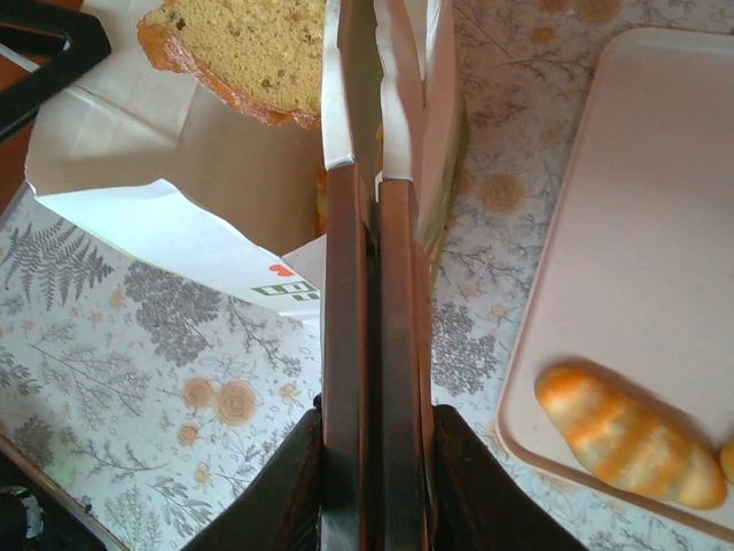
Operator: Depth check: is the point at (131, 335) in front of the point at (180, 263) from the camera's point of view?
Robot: No.
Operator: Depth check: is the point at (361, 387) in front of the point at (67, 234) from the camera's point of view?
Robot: Yes.
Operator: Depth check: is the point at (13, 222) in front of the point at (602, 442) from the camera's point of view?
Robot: No.
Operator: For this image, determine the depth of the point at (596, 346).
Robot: 34.4 centimetres.
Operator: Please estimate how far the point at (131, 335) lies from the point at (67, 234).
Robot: 15.5 centimetres.
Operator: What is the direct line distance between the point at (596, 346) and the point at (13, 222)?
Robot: 63.4 centimetres.
